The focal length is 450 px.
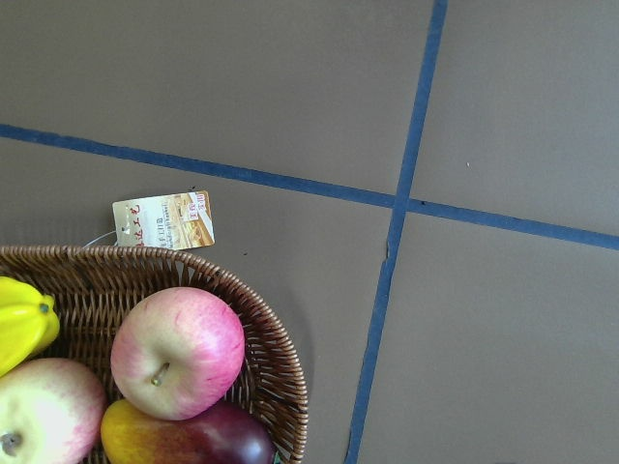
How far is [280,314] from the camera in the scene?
34.5 centimetres

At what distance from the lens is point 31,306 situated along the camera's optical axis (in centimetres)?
29.4

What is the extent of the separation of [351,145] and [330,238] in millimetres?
72

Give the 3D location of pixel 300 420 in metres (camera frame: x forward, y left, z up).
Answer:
(0.304, 0.007, -0.129)

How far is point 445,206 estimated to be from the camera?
0.338m

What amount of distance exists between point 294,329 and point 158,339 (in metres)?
0.113

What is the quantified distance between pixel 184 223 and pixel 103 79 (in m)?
0.128

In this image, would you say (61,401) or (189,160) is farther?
(189,160)

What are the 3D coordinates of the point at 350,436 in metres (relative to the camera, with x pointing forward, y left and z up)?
(0.347, -0.031, -0.160)

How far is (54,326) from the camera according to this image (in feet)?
1.025

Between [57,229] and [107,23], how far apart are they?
16.4cm

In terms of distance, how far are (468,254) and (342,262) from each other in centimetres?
9.5

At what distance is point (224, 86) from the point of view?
342mm

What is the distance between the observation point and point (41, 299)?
1.000ft

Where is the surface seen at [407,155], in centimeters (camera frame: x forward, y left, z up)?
(33.8, -7.3, 5.7)

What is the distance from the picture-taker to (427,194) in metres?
0.338

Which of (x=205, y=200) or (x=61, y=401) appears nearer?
(x=61, y=401)

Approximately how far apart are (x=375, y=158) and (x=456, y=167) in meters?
0.061

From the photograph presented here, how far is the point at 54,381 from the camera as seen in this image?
0.289 m

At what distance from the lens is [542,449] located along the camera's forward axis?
0.341 metres
